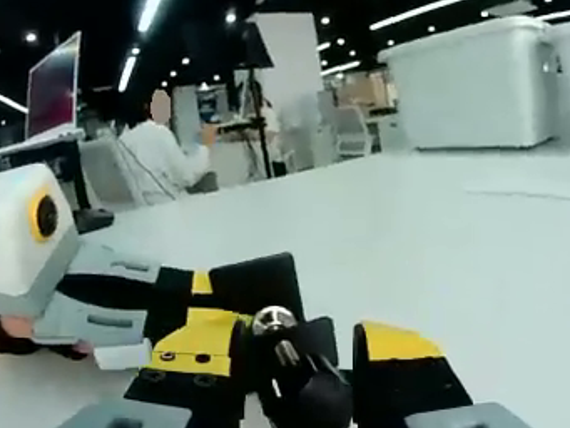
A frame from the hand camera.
Q: depth of the knob seen at 303,382
I need it in millimeters.
A: roughly 101 mm
Q: How much more remote from the camera is point 565,59 than point 465,303, in millimeters?
A: roughly 247 mm
Q: So how far away from us is point 410,249 in this picture, in millimeters?
A: roughly 299 mm
Q: Distance of point 542,132 from the lens, in millimeters?
A: roughly 602 mm
Q: Identify whichever of point 564,189 and point 427,321 lies farther from the camera.
A: point 564,189
Q: How far back from the lens is point 79,348, in millimeters?
A: roughly 156 mm
